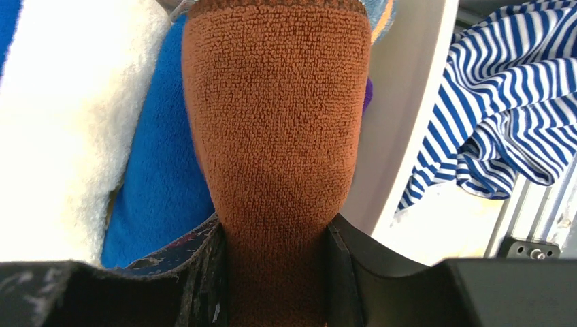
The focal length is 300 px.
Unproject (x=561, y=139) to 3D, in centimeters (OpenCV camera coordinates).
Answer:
(23.8, -2.2, 25.5)

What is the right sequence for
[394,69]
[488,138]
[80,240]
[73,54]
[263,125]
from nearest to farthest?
1. [263,125]
2. [73,54]
3. [80,240]
4. [394,69]
5. [488,138]

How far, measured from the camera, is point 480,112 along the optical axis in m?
0.221

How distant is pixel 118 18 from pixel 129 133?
0.057 metres

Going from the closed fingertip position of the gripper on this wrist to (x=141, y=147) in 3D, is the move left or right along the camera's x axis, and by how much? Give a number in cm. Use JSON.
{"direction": "left", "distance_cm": 7.7}

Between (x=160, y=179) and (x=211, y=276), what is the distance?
0.098m

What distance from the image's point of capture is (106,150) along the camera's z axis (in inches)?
6.04

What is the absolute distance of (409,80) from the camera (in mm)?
179

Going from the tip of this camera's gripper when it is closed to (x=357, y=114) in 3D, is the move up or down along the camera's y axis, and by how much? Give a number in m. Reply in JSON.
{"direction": "up", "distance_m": 0.037}

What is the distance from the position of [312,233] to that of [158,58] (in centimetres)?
12.5

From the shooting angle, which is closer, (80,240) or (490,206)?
(80,240)

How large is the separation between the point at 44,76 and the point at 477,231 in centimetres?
37.1

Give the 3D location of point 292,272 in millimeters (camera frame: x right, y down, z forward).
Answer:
(1, 37, 102)

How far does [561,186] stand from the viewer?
30.7 cm

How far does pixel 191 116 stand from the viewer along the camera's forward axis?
96mm

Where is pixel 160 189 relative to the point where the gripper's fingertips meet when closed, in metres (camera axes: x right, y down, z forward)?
(-0.067, -0.007, 0.015)

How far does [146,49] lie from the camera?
150mm

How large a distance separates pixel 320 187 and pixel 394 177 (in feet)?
0.332

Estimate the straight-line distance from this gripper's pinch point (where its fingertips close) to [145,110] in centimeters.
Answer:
9.1

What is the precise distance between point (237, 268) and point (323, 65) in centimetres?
7.3

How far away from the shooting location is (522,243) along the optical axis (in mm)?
309

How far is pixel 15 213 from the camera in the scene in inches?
5.51

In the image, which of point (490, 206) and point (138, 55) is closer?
point (138, 55)

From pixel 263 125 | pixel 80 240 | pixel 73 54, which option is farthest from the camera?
pixel 80 240

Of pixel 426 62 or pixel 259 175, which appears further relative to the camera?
pixel 426 62

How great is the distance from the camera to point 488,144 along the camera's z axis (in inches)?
9.61

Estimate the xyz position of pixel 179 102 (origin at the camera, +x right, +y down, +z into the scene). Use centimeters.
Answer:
(-5.8, -3.3, 15.6)
